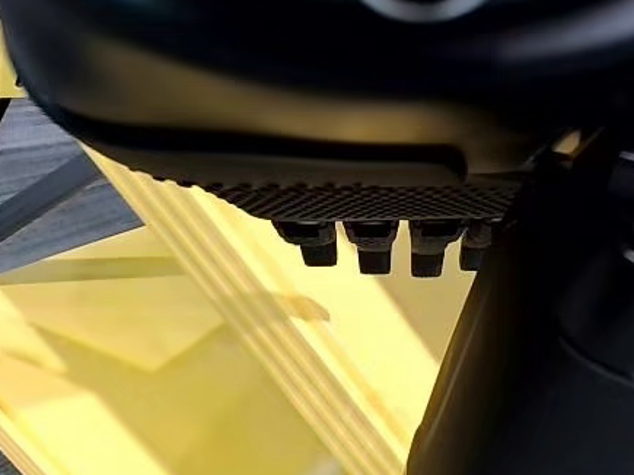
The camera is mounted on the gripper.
The camera sees the point at (516, 411) at a depth of 2.3 in.
The picture puts the point at (424, 143) at a depth of 2.4 in.
Taking depth into account, the point at (191, 174) and the point at (516, 411) are 2.5 in apart.
Weighing the point at (2, 319) against the point at (318, 187) for camera distance, the nearer is the point at (318, 187).
Between the point at (128, 421) and the point at (191, 174), the nearer to the camera turns out to be the point at (191, 174).
Measured in 3D, the distance from the point at (2, 319) to the point at (128, 421) is 6.8 in.
